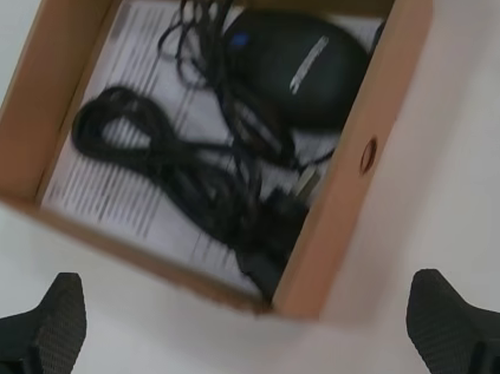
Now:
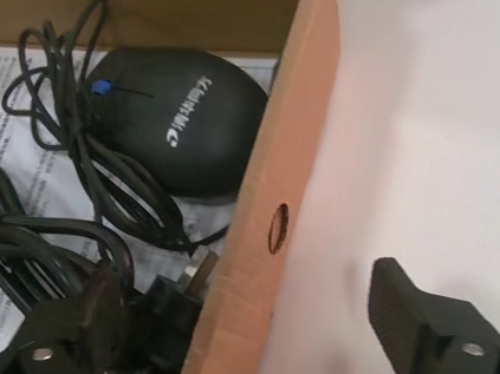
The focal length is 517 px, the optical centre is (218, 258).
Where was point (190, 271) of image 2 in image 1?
[299, 186]
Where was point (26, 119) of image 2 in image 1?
[173, 62]
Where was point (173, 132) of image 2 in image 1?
[294, 82]
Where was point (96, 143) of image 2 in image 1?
[237, 87]
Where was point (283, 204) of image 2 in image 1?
[373, 138]
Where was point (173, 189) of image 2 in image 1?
[290, 123]
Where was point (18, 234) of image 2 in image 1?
[175, 151]
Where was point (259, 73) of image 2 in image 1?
[363, 33]
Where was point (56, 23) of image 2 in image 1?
out of view
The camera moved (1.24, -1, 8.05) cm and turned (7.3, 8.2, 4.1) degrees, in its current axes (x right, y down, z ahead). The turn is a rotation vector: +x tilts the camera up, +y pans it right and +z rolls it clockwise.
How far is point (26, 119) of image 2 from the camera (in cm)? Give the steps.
In image 1: (173, 62)
Lens distortion: small
Corrected for the turn = (173, 62) rotated by (-7.3, -8.2, -4.1) degrees = (89, 137)
Shift in x = 89 - 26 = 63 px
Pixels from centre = 89 - 218 = -129 px
Depth = (focal length * move right - pixels from centre * move ahead) / shift = (517 * 1.24 - (-129) * 8.05) / 63 = (641.08 - (-1038.45)) / 63 = 1679.53 / 63 = 26.7 cm
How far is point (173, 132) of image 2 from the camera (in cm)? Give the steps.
In image 1: (294, 82)
Lens distortion: small
Corrected for the turn = (294, 82) rotated by (-7.3, -8.2, -4.1) degrees = (208, 152)
Shift in x = 208 - 173 = 35 px
Pixels from centre = 208 - 218 = -10 px
Depth = (focal length * move right - pixels from centre * move ahead) / shift = (517 * 1.24 - (-10) * 8.05) / 35 = (641.08 - (-80.5)) / 35 = 721.58 / 35 = 20.6 cm
